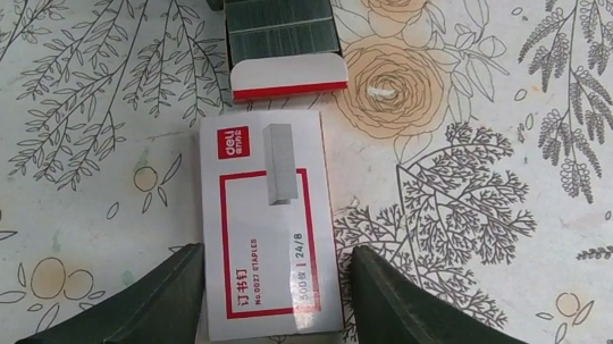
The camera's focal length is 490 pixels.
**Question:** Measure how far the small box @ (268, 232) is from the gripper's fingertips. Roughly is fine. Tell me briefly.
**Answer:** Approximately 1 cm.

